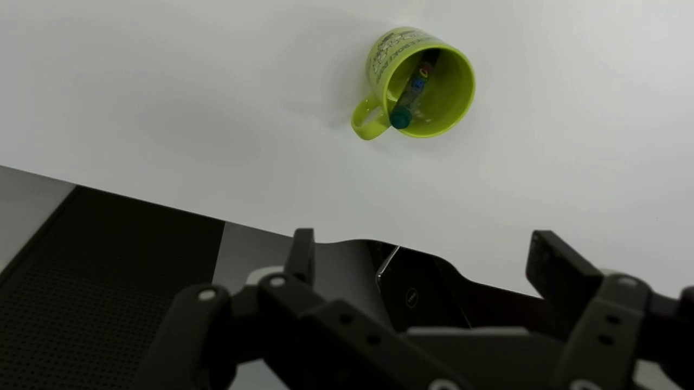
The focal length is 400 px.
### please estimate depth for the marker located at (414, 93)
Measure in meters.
The depth is 0.364 m.

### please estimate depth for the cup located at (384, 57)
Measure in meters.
The depth is 0.371 m.

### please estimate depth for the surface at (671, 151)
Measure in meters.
The depth is 0.550 m.

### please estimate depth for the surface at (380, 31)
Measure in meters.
The depth is 0.412 m.

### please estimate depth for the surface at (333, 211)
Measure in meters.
The depth is 0.528 m.

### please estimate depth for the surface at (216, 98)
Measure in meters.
The depth is 0.426 m.

